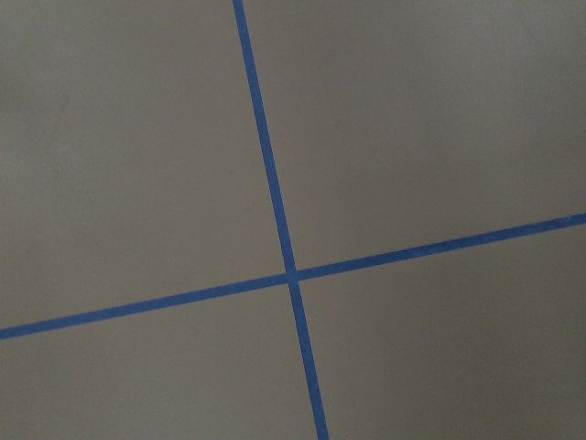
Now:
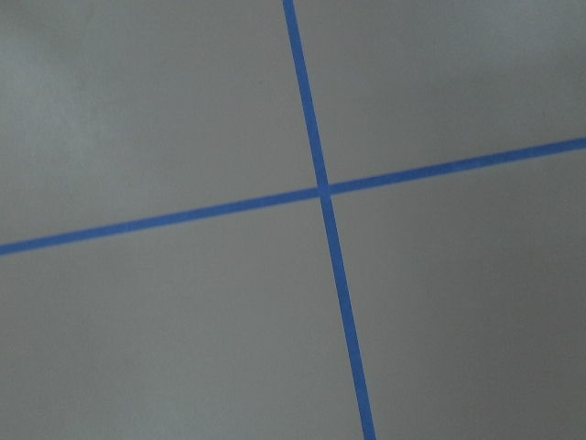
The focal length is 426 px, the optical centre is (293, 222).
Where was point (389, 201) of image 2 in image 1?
[354, 286]
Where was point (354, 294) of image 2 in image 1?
[323, 377]
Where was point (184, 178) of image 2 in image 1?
[157, 266]
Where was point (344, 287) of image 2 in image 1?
[313, 370]
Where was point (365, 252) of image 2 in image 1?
[333, 336]
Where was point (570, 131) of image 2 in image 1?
[521, 217]
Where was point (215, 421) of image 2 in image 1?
out of view
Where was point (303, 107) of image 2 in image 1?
[271, 196]
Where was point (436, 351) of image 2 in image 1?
out of view
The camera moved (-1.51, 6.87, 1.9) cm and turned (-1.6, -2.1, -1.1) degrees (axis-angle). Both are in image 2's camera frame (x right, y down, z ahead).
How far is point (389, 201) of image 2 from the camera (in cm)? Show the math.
Same point in image 1: (354, 286)
Lens distortion: small
With the camera's turn undone = (354, 286) rotated by (1.6, 2.1, 1.1) degrees = (369, 276)
Shift in y = 276 - 201 = 75 px
Pixels from centre = 276 - 222 = 54 px
Depth = (focal length · move down - pixels from centre · move ahead) / shift = (426 · 6.87 - 54 · 1.9) / 75 = (2926.62 - 102.6) / 75 = 2824.02 / 75 = 37.7 cm
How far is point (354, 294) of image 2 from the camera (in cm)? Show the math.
Same point in image 1: (323, 377)
Lens distortion: small
With the camera's turn undone = (323, 377) rotated by (1.6, 2.1, 1.1) degrees = (336, 365)
Shift in y = 365 - 294 = 71 px
Pixels from centre = 365 - 222 = 143 px
Depth = (focal length · move down - pixels from centre · move ahead) / shift = (426 · 6.87 - 143 · 1.9) / 71 = (2926.62 - 271.7) / 71 = 2654.92 / 71 = 37.4 cm
